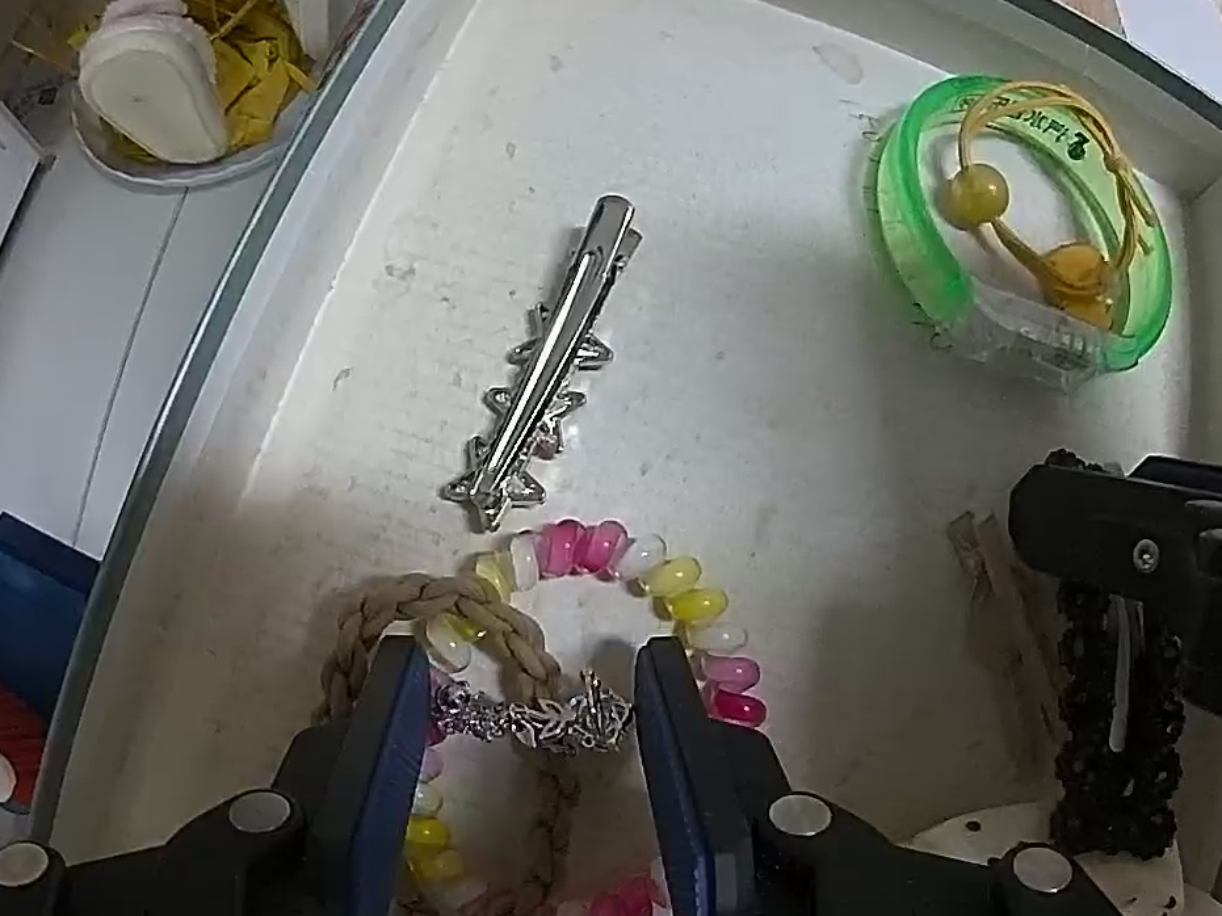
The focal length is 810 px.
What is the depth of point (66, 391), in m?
0.761
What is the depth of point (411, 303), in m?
0.156
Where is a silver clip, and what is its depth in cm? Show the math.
Pixel: (563, 347)
Endpoints: (476, 528), (630, 203)
Size in pixels = sqrt((630 - 476)^2 + (528 - 203)^2) = 360 px
Actual size: about 6.8 cm
Depth = focal length * actual size / size in pixels = 810 * 6.8 / 360 = 15.3 cm
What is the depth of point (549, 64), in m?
0.171
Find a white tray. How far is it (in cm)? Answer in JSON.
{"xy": [695, 45], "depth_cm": 17.2}
